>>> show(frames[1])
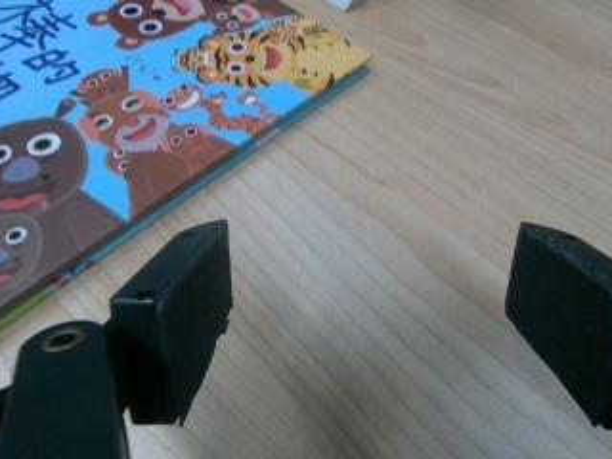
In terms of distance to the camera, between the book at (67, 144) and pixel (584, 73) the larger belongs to pixel (584, 73).
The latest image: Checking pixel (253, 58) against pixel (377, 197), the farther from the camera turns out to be pixel (253, 58).
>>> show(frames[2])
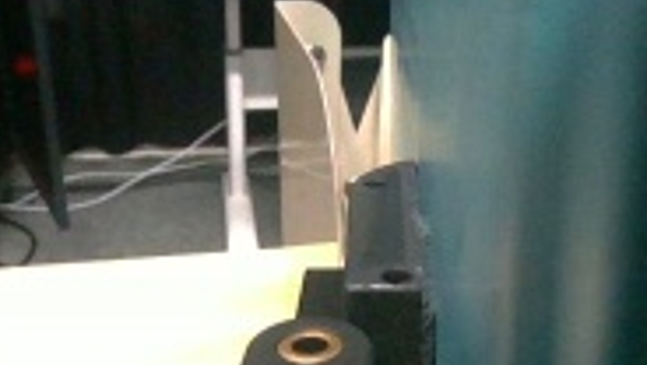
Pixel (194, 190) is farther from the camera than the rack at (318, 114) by 1829 mm.
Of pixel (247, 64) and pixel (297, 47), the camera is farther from pixel (247, 64).
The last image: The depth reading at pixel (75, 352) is 371 mm.
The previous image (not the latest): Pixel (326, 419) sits 126 mm from the camera.
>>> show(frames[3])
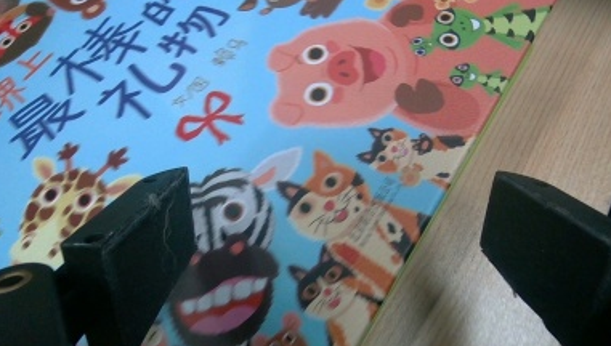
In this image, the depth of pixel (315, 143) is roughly 125 mm.
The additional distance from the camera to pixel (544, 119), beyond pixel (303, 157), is 23 mm.
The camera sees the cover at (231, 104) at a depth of 136 mm.
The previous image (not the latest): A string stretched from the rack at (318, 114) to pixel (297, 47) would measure 28 mm.
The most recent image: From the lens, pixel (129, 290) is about 65 mm away.
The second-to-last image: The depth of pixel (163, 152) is 2166 mm.
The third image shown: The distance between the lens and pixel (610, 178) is 127 mm.
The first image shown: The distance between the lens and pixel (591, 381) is 71 mm.
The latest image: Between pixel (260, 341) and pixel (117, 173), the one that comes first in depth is pixel (260, 341).
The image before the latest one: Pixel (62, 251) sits 1749 mm from the camera.
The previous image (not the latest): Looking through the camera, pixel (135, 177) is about 2103 mm away.
